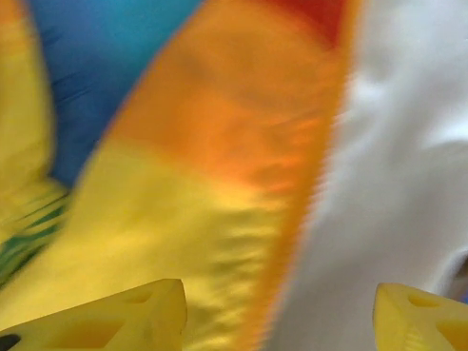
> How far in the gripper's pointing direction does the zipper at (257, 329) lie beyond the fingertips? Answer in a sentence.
The zipper at (257, 329) is 0.9 inches ahead.
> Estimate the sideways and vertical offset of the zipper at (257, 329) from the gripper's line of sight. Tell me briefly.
0.3 inches left and 1.5 inches down, then it's aligned.
